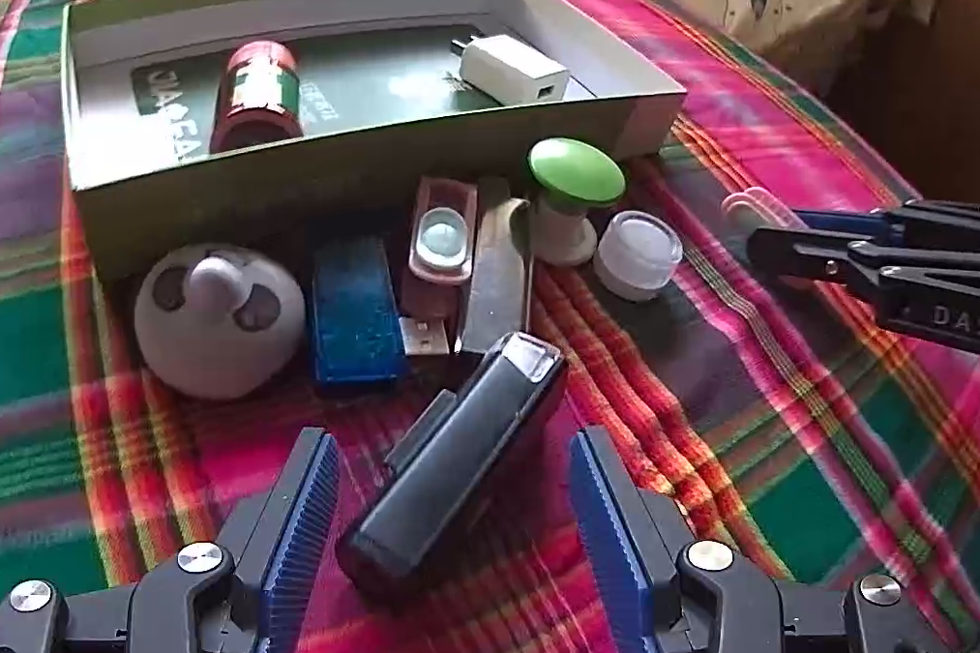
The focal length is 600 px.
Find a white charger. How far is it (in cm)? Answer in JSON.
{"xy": [513, 67], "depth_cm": 24.9}
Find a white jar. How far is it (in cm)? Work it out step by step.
Pixel: (637, 253)
Edge pixels: (600, 238), (672, 275)
Apparent size = sqrt((672 - 600)^2 + (275 - 238)^2) = 81 px
Physical size ≈ 2.7 cm
Distance = focal length * physical size / apparent size = 600 * 2.7 / 81 = 20.0 cm
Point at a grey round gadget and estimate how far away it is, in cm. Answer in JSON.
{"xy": [220, 312], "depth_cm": 13.7}
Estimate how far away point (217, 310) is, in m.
0.137
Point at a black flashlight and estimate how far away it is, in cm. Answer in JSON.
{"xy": [453, 472], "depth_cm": 11.5}
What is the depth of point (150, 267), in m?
0.159
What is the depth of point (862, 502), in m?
0.155
